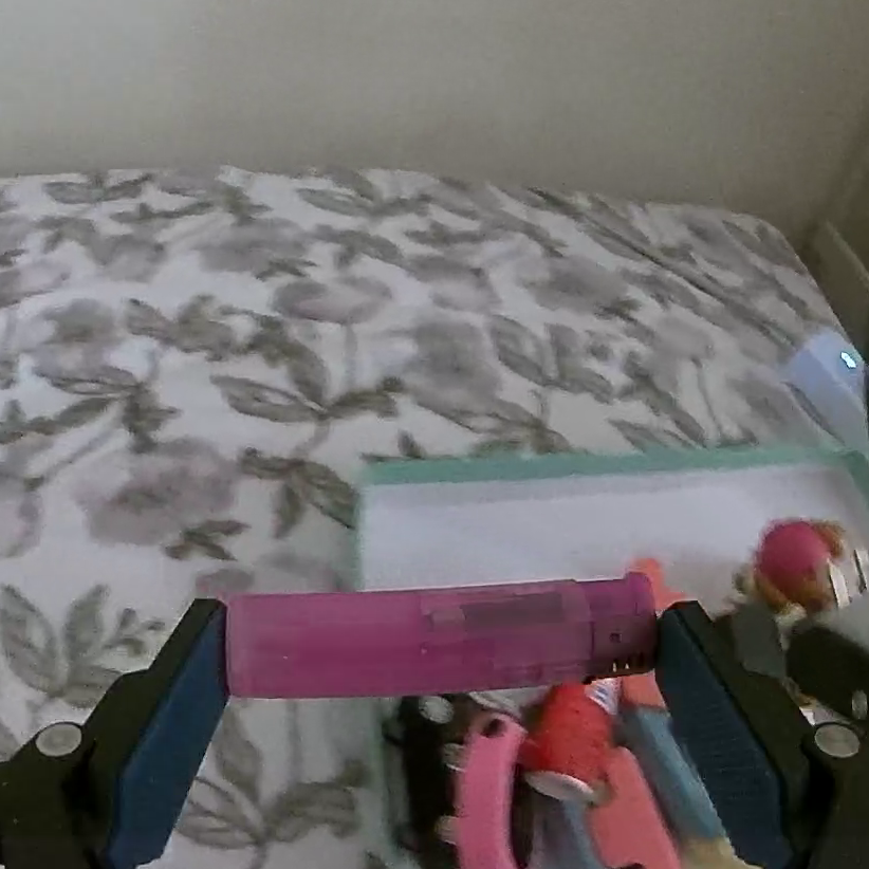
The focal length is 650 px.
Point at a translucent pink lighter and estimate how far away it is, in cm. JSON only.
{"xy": [540, 630], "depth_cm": 11.2}
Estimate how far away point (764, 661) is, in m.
0.228
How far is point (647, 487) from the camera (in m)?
0.317
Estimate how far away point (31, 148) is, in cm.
43.5
